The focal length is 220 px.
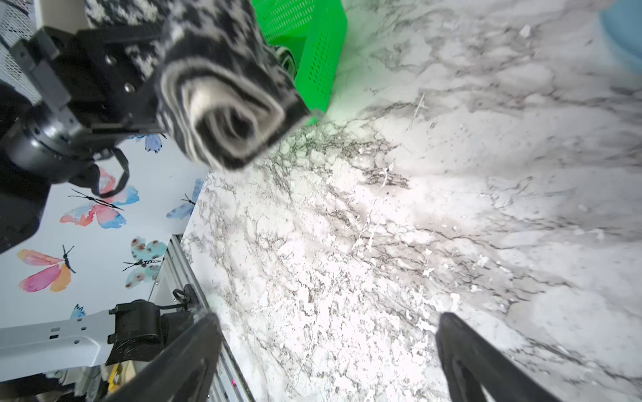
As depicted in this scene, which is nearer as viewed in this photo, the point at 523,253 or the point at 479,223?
the point at 523,253

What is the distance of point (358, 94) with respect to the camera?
351 millimetres

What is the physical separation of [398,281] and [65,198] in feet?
2.405

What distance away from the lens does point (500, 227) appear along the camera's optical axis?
0.210 meters

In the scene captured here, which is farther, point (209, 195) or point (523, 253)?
point (209, 195)

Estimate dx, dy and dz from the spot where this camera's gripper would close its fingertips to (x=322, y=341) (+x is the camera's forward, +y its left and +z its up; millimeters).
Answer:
(204, 1, -125)

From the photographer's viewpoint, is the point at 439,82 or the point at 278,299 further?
the point at 278,299

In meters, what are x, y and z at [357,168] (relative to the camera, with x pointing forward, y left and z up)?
(0.324, -0.051, 0.042)

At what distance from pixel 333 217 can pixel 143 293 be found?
706 millimetres

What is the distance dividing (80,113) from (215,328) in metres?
0.174

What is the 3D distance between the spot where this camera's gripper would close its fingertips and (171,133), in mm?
144

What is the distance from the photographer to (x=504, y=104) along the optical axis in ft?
0.751

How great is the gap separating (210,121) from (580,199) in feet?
0.936

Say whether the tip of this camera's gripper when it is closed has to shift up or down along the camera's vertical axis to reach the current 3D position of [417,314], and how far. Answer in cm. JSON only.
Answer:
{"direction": "down", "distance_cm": 6.2}

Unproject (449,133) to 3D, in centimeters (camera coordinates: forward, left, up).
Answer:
(25.6, -14.5, 7.0)

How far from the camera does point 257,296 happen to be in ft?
1.299

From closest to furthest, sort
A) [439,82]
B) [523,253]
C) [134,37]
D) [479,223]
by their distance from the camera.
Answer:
1. [134,37]
2. [523,253]
3. [479,223]
4. [439,82]

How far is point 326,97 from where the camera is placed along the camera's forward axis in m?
0.373

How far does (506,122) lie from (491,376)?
0.789ft

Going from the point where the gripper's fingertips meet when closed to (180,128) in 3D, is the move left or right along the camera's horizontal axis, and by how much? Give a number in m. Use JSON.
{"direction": "left", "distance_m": 0.088}

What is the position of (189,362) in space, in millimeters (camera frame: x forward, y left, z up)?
(78, 46, -53)

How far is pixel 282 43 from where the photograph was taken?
51.5 centimetres

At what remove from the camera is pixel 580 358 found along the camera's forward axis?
6.52 inches

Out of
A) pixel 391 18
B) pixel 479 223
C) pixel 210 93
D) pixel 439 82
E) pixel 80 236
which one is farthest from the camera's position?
pixel 80 236

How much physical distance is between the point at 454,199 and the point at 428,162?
5.0 cm

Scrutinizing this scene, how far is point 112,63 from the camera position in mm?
158

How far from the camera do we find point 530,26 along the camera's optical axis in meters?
0.230
